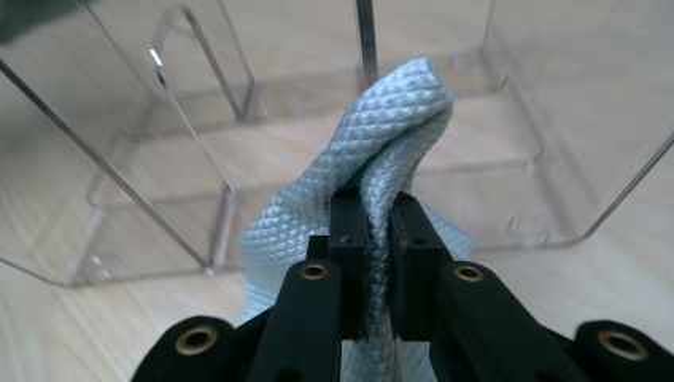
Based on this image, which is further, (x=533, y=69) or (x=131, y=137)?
(x=131, y=137)

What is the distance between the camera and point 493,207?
0.525 feet

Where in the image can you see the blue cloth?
(382, 150)

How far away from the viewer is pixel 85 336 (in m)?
0.155

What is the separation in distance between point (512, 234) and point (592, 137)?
0.074 metres

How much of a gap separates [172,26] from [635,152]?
0.376 metres

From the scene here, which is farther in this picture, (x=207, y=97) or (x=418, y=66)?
(x=207, y=97)

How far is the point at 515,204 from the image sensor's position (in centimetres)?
15.9

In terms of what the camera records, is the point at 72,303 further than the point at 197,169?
No

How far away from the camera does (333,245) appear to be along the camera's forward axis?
73 mm

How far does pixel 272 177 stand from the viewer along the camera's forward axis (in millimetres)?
194

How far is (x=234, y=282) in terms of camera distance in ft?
0.523

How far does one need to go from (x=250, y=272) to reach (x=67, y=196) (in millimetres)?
169

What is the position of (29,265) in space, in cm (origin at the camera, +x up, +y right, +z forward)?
(-4.0, -16.6, 18.5)

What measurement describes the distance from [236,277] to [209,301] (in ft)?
0.050

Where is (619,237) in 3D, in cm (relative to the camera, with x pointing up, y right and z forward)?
(-1.9, 11.7, 14.2)

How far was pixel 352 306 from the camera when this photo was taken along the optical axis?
7.5 centimetres

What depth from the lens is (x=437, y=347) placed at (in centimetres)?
6.9
